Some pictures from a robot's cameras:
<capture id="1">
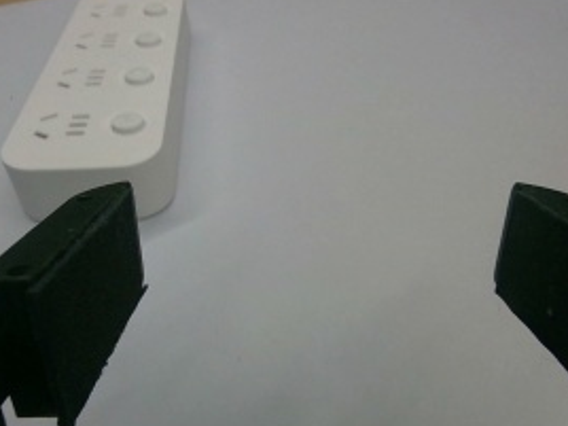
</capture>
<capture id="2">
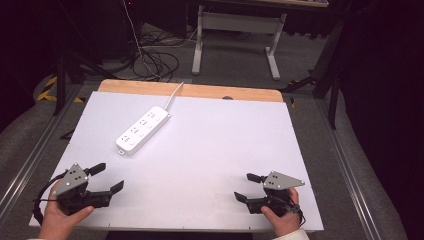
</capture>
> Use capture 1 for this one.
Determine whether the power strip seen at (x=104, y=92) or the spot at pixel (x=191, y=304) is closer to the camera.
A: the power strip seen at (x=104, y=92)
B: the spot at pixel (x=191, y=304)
B
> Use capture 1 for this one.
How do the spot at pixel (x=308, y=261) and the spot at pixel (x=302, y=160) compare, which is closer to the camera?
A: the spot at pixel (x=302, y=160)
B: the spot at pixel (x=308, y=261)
B
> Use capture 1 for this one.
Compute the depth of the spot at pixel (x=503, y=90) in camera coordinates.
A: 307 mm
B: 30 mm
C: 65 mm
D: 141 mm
A
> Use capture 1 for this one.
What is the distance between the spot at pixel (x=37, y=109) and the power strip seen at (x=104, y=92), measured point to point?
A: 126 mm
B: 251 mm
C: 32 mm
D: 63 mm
C
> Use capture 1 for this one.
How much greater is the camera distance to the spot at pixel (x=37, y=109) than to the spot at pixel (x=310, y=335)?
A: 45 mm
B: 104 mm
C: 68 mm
A
